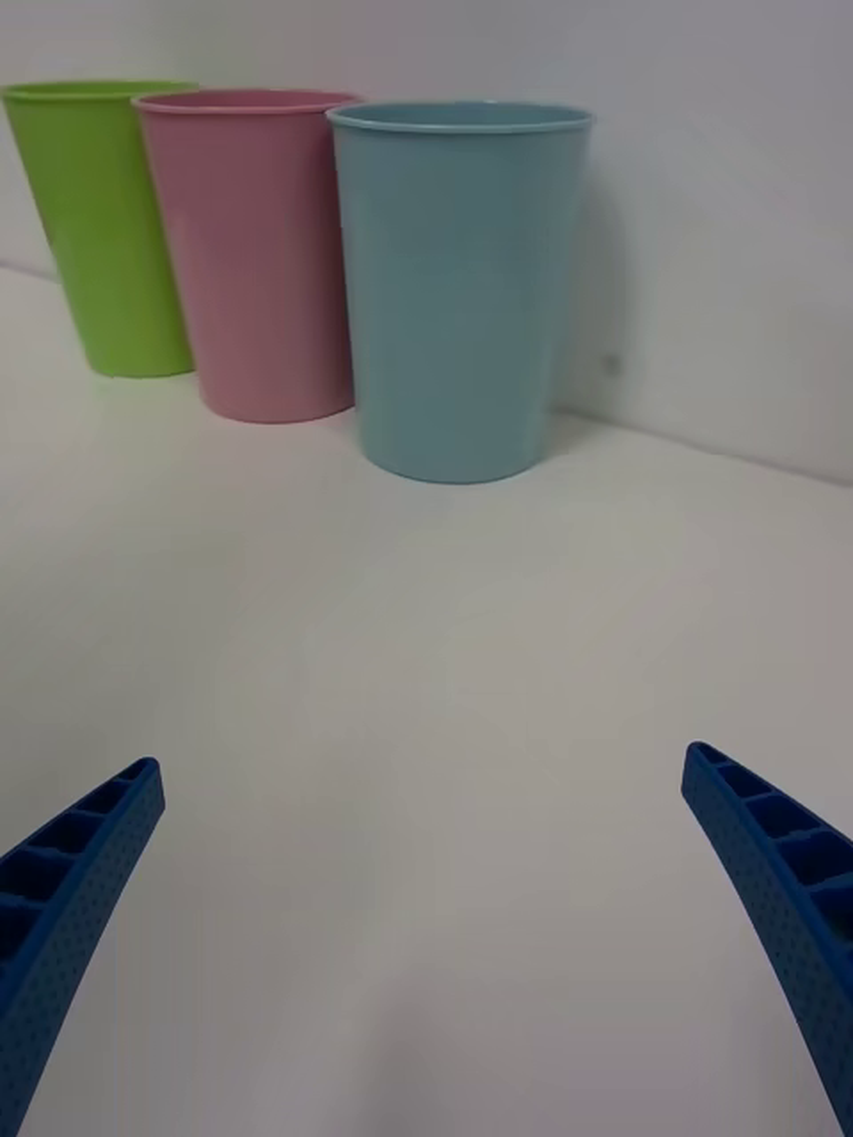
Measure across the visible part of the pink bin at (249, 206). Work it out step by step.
Real size ≈ 25.1 cm
Opposite edges: (240, 418), (246, 89)
Size in the image = sqrt((246 - 240)^2 + (418 - 89)^2) = 329 px
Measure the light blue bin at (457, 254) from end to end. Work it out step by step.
Real size ≈ 25.9 cm
Opposite edges: (460, 104), (465, 482)
Size in the image = sqrt((465 - 460)^2 + (482 - 104)^2) = 378 px
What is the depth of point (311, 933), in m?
0.253
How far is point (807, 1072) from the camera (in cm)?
21.8
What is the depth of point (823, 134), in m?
0.408
